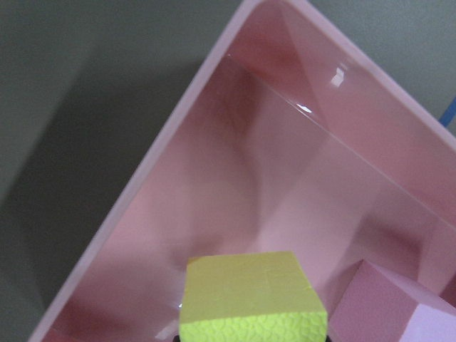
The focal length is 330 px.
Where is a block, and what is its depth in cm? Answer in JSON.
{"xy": [257, 297], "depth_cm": 13.7}
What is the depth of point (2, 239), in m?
0.211
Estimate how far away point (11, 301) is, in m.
0.222
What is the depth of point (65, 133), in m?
0.204
